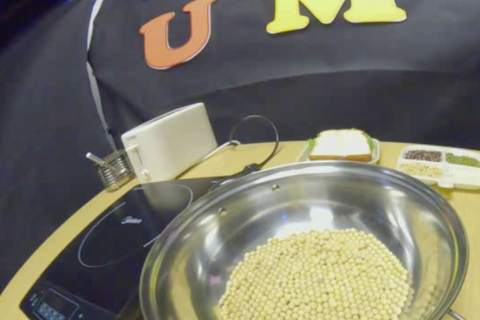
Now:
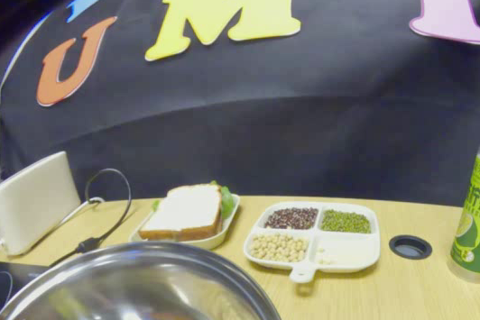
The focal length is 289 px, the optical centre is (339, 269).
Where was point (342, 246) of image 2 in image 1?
[464, 173]
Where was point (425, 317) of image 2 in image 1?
out of view
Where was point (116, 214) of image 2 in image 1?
[264, 151]
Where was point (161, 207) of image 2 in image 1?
[318, 142]
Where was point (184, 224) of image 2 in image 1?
[347, 152]
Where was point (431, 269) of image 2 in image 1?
out of view
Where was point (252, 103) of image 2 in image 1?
[375, 72]
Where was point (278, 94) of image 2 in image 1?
[397, 66]
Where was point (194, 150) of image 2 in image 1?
[325, 107]
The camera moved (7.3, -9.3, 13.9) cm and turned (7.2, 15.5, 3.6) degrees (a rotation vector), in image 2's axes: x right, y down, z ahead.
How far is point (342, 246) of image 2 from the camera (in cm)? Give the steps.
In image 1: (464, 173)
Lens distortion: too large to triangulate
Depth ≈ 33.3 cm
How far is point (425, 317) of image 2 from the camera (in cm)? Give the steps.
In image 1: out of view, so can't triangulate
Depth ≈ 25.9 cm
